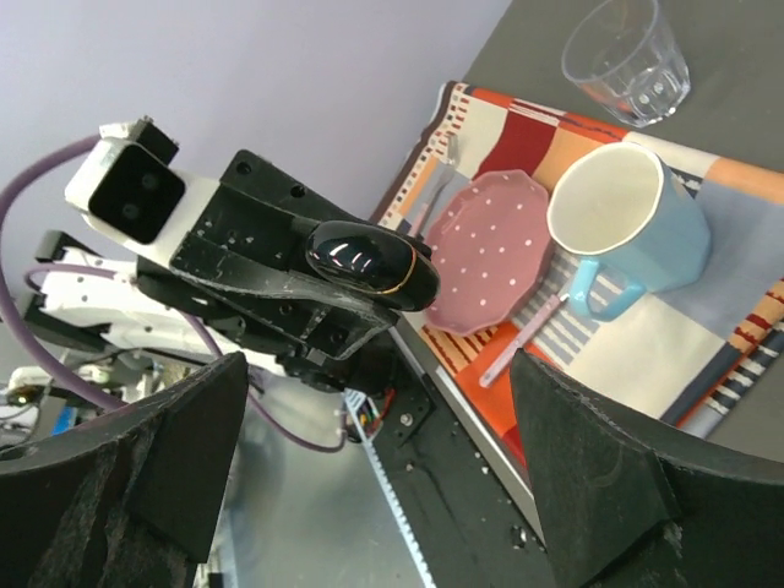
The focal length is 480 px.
Q1. Suppose you drive the end effector forward by 20 cm. Would you still come up short of the pink dotted plate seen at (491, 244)? Answer in JSON.
A1. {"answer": true}

Q2. The pink dotted plate on the left side of the tool? Answer in JSON.
A2. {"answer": false}

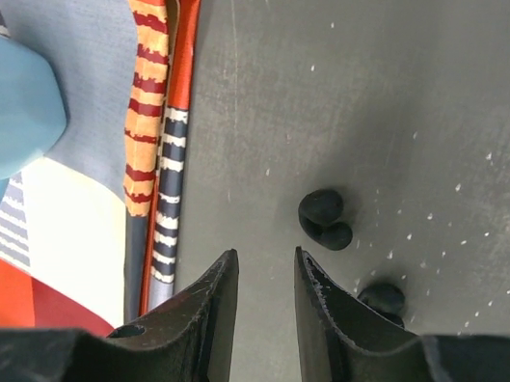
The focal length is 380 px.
Q3. The tiny black earbud seen at (321, 208) on the left side of the tool? Answer in JSON.
A3. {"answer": false}

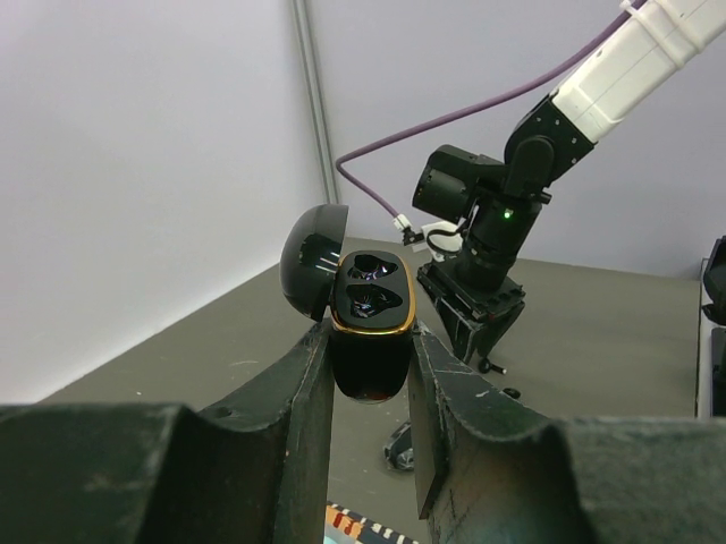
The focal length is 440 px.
Q4. The lid on the left side of the tool? Answer in JSON.
A4. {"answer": true}

